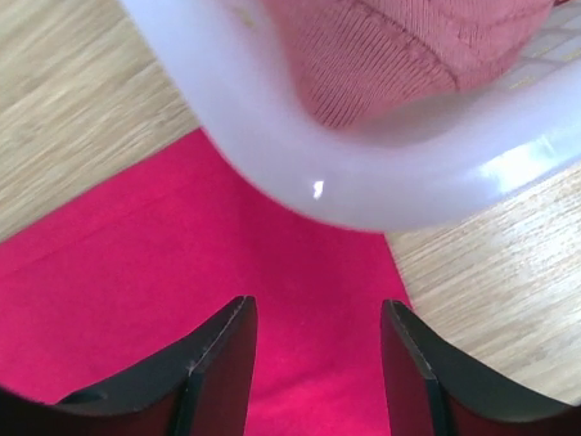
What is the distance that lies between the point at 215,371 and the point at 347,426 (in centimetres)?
13.2

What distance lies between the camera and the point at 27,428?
0.043 metres

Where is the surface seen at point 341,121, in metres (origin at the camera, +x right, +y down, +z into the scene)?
(0.011, -0.020, 0.104)

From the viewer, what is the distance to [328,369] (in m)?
0.205

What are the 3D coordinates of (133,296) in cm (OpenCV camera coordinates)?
(-6.6, 3.3, 21.5)

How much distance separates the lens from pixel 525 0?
100mm

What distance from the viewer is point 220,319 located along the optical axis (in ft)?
0.404

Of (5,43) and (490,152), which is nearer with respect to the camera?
(490,152)

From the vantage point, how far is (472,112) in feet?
0.303

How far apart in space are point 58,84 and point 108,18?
33 mm

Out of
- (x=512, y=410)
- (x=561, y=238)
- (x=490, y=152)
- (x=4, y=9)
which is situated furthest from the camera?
(x=4, y=9)

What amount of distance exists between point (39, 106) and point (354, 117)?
156mm

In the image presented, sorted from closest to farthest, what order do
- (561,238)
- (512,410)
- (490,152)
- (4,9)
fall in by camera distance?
(512,410), (490,152), (561,238), (4,9)

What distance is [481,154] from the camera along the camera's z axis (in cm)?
8.7

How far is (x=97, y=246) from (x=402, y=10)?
16.4cm

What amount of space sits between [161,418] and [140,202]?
151 mm

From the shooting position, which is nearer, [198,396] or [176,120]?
[198,396]

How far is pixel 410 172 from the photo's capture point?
0.090 metres

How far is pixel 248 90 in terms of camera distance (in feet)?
0.306

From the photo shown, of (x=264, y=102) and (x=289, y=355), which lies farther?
(x=289, y=355)

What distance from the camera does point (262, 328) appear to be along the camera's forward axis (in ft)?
0.675

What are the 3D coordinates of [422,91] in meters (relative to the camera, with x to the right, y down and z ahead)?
(0.027, -0.025, 0.102)

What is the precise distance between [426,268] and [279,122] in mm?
120
